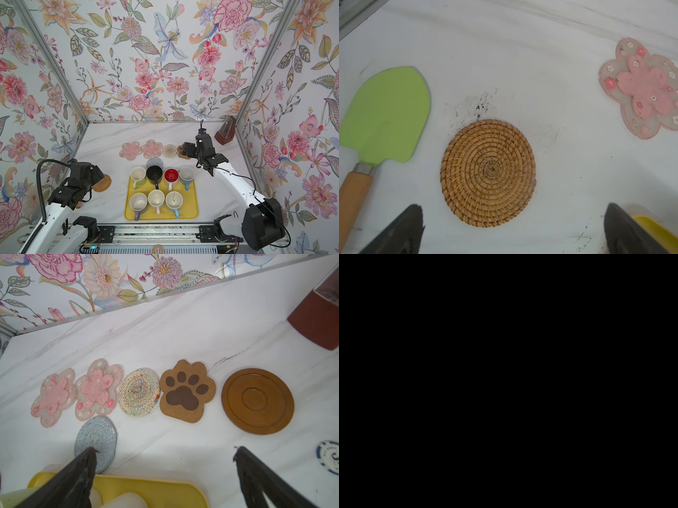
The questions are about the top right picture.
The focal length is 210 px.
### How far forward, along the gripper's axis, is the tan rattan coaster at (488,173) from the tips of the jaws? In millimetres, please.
Roughly 113 millimetres ahead of the tips.

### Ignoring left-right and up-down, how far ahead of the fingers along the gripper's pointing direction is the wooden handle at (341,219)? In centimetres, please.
Roughly 5.3 centimetres ahead of the tips.

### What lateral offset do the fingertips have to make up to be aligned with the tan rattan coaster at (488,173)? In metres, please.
Maybe 0.026 metres left.

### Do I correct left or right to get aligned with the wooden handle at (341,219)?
Looks like left.

